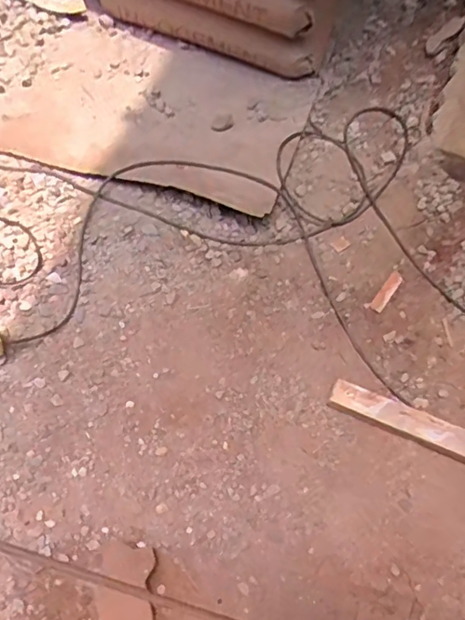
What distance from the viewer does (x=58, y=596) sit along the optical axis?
3.461 feet

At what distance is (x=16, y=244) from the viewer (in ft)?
4.343

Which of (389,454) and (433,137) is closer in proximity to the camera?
(389,454)

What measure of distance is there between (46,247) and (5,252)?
0.297ft

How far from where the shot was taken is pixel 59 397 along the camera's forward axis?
1205 millimetres

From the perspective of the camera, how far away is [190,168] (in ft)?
4.540

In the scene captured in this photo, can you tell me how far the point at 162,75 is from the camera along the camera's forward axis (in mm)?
1516

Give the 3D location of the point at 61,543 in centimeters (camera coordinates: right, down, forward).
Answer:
(-34.8, 47.4, 110.0)

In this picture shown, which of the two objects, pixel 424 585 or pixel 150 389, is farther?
pixel 150 389

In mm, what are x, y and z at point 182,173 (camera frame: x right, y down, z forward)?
(-119, -309, 1381)

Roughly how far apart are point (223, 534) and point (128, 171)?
0.837m

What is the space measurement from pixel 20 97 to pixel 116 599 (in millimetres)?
1190

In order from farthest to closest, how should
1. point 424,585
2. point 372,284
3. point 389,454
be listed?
point 372,284
point 389,454
point 424,585

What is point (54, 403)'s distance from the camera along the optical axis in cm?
120.0

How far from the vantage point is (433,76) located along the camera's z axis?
1408mm

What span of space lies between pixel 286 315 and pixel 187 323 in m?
0.224

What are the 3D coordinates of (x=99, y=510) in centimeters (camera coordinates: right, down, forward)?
(-27.6, 41.4, 112.9)

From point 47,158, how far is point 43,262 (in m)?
0.259

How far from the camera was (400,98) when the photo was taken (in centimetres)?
143.8

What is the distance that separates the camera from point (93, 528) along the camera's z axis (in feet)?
3.654

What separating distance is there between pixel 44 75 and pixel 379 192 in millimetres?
870

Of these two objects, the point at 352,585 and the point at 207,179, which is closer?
the point at 352,585

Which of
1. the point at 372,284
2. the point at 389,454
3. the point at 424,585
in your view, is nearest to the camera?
the point at 424,585
